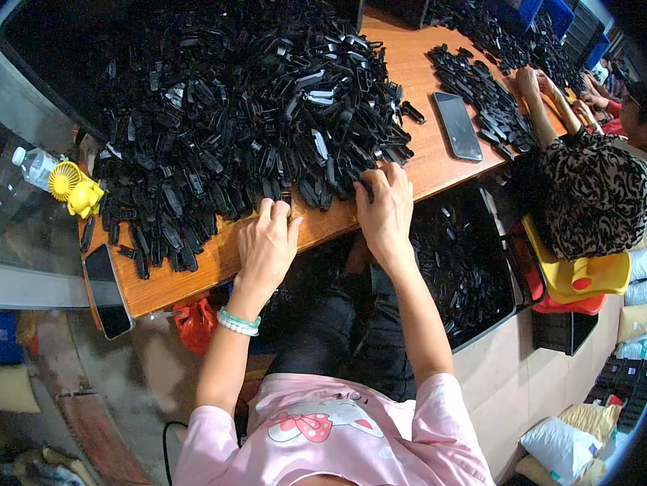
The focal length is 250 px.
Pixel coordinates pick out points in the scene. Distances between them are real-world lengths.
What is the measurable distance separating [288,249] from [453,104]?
45.3 cm

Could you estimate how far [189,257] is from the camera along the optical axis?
13.20 inches

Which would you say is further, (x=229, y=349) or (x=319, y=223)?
(x=319, y=223)

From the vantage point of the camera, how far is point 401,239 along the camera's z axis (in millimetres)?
295

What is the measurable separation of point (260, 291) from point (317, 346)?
24.6cm

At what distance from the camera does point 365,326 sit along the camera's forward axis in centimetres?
46.4

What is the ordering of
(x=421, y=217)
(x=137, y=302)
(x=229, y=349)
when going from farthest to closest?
(x=421, y=217) > (x=137, y=302) > (x=229, y=349)

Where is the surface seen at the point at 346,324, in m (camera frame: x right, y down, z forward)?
(0.048, 0.161, 0.478)

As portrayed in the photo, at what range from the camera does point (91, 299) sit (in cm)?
30.8

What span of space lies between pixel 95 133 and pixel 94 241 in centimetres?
21.9

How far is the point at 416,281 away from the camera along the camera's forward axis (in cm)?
30.2

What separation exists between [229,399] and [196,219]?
270 mm

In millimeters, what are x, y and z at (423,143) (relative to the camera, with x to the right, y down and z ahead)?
(186, -179, 402)

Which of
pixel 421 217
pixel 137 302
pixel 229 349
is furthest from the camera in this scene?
pixel 421 217

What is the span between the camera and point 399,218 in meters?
0.29

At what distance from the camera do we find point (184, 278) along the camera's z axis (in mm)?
338

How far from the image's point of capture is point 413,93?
1.396ft

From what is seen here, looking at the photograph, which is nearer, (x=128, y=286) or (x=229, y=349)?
(x=229, y=349)

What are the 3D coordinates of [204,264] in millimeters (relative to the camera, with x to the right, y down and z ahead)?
(-178, 33, 344)

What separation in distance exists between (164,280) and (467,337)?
0.85 m

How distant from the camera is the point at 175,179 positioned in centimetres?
31.2

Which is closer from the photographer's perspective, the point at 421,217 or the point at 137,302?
the point at 137,302

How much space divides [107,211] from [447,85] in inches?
29.86
